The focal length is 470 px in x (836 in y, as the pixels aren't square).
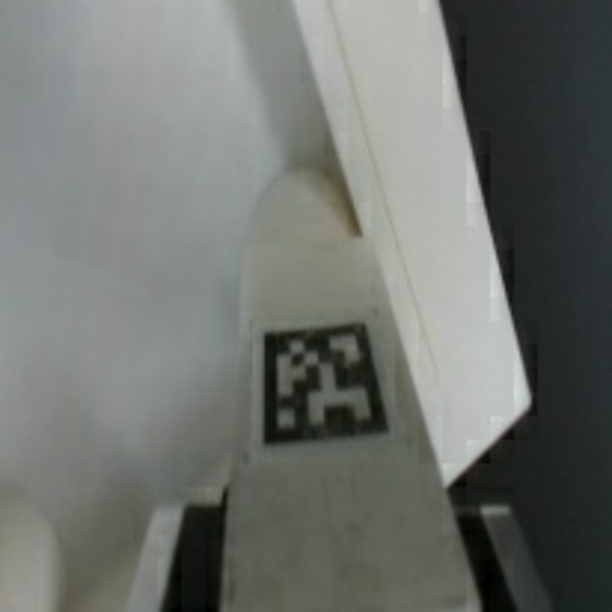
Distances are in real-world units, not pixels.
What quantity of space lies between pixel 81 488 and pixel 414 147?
0.12m

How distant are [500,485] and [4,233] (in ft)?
0.56

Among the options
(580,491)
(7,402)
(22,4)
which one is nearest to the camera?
(22,4)

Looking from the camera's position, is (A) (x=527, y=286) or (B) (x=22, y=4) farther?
(A) (x=527, y=286)

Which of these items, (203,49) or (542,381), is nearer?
(203,49)

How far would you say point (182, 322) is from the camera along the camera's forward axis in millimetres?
146

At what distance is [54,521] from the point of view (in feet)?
0.53

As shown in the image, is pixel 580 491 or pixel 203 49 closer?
pixel 203 49

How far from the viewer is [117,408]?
151mm

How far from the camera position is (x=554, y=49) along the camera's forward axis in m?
0.14

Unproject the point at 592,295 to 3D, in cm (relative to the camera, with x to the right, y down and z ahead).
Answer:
(9.6, -0.2, 15.8)

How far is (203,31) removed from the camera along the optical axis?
0.411 ft

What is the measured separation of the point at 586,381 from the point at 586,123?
2.11 inches

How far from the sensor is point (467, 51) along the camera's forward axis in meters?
0.14

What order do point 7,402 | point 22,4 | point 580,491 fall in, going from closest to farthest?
1. point 22,4
2. point 7,402
3. point 580,491

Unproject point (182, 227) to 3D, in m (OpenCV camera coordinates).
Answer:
(-0.036, -0.013, 0.138)

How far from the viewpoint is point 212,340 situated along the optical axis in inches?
5.82

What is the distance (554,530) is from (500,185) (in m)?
0.09

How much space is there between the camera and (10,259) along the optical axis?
0.449ft

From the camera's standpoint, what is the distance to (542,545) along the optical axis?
18.4 cm

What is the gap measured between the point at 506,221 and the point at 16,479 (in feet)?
0.54

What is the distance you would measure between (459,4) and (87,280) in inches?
4.59

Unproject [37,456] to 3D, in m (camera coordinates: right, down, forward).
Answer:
(-0.087, 0.027, 0.153)
